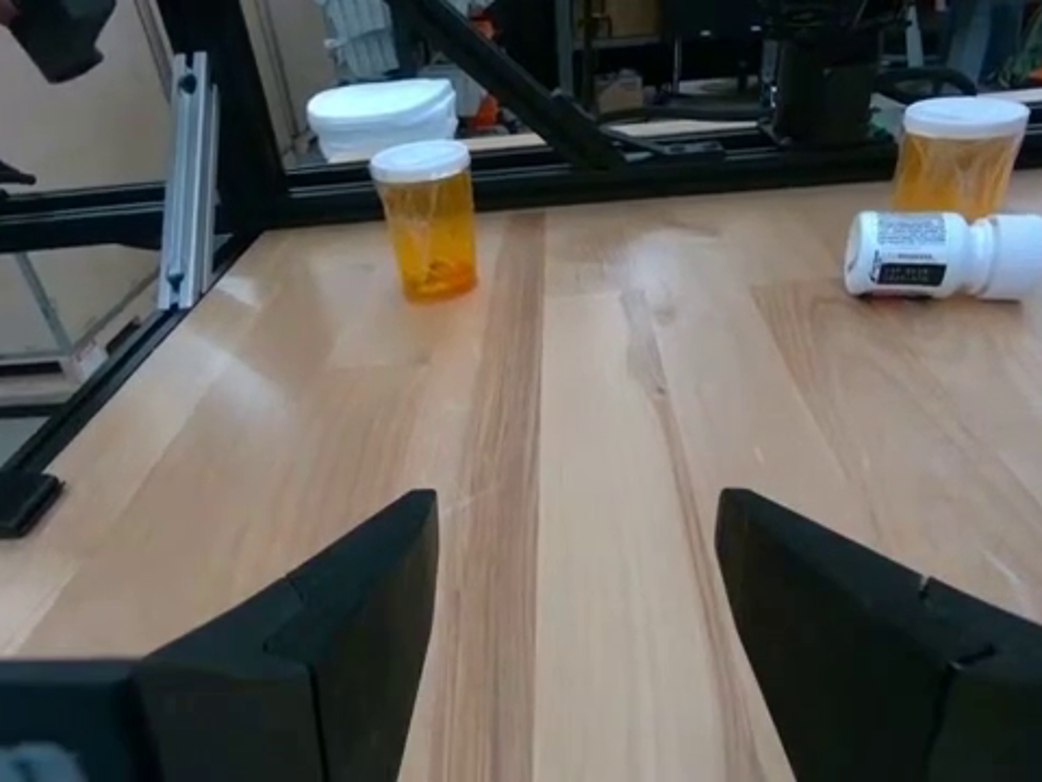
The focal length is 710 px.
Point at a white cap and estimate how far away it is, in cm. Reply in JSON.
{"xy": [422, 161], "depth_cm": 31.2}
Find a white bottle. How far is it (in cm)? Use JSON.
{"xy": [932, 257], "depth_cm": 27.7}
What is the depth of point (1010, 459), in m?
0.21
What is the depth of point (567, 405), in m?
0.26
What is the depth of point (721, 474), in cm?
22.0
